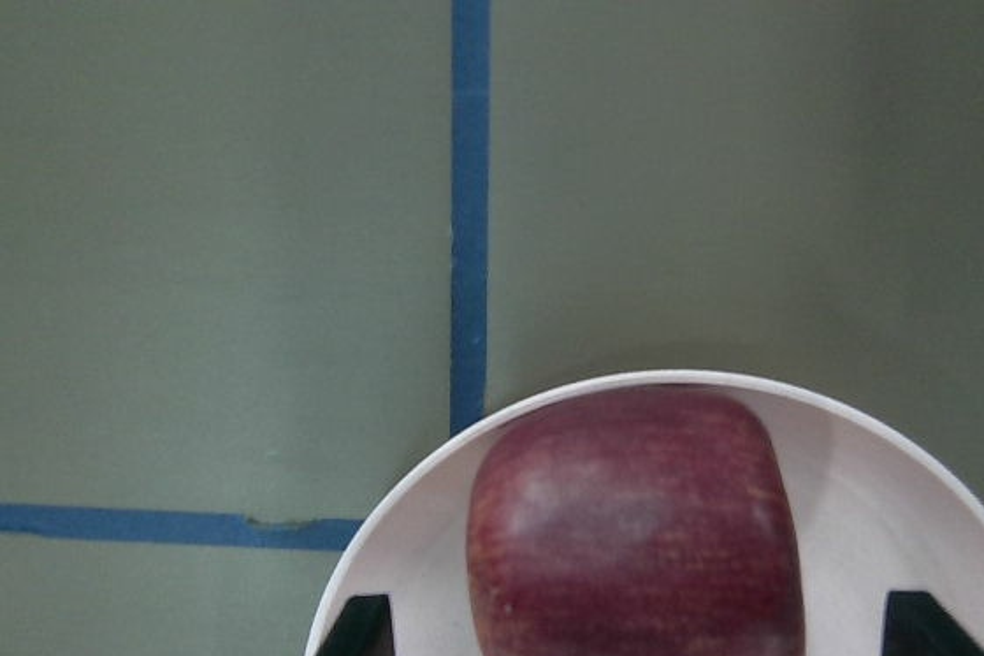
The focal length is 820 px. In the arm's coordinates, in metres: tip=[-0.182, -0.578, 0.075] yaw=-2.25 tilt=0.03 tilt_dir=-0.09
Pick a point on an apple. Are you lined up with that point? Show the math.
Apple: pixel (629, 549)
Going straight down, the gripper lands at: (635, 618)
Gap right in the picture: about -0.002 m
Gap up in the picture: about 0.017 m
Picture right, in the arm's axes = (cos(yaw), sin(yaw)) = (cos(-2.25), sin(-2.25)) = (-0.628, -0.778)
Picture up, in the arm's axes = (-sin(yaw), cos(yaw)) = (0.778, -0.628)
Move = gap right * picture right + gap up * picture up = -0.002 * (-0.628, -0.778) + 0.017 * (0.778, -0.628) = (0.014, -0.009) m
Goal = tip + move = (-0.182, -0.578) + (0.014, -0.009) = (-0.168, -0.587) m
Length of the move = sqrt(0.014^2 + (-0.009)^2) = 0.017 m
Lined up (within 0.02 m)? 0.017 < 0.02, so yes
